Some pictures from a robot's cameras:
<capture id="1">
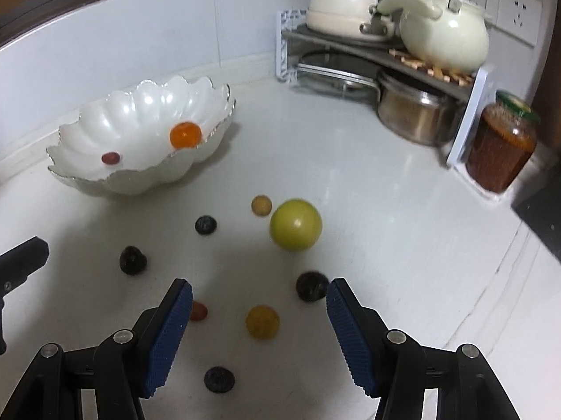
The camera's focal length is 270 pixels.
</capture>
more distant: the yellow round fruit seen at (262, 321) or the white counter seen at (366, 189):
The white counter.
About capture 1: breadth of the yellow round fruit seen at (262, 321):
2.7cm.
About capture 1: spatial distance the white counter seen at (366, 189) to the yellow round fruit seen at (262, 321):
21.0cm.
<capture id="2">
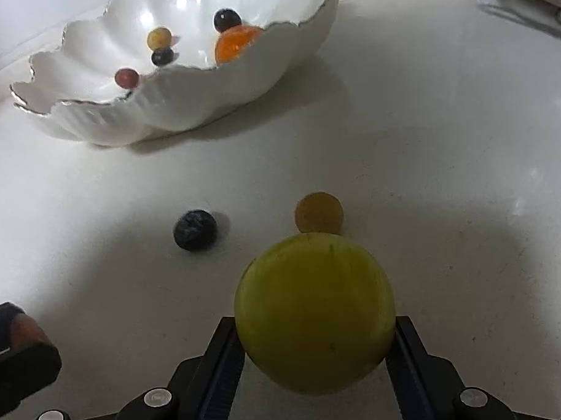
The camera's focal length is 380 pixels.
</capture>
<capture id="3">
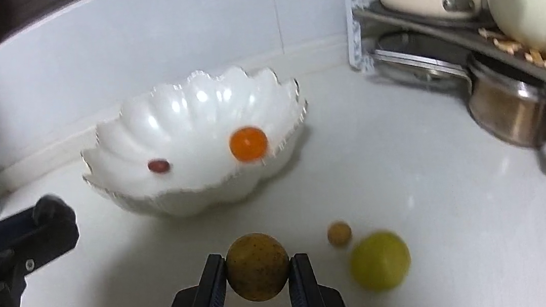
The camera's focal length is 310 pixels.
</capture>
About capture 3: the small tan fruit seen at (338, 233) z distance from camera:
26.4cm.
